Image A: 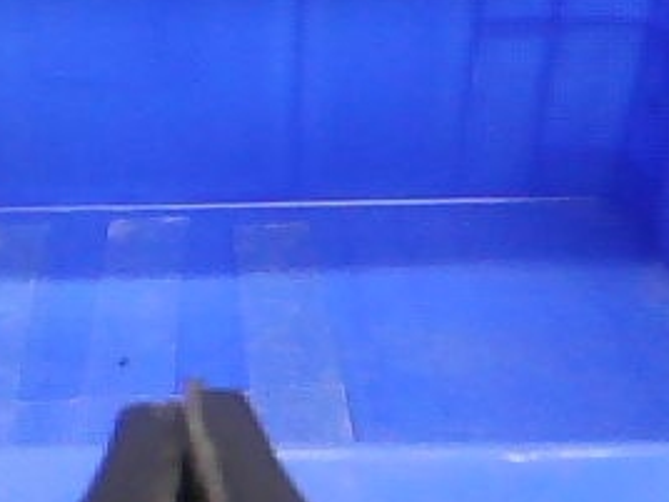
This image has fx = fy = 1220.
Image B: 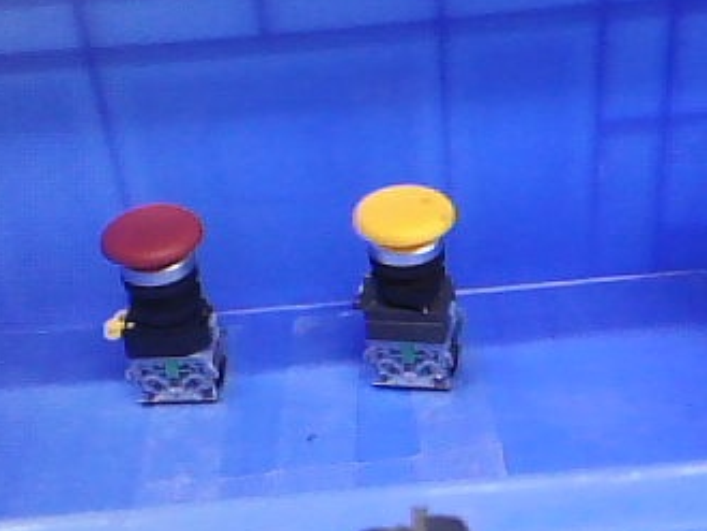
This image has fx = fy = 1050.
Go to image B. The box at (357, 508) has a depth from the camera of 14 cm.
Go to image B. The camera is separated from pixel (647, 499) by 14 cm.
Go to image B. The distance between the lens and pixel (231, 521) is 14 cm.
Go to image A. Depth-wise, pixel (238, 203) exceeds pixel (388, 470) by 32 cm.
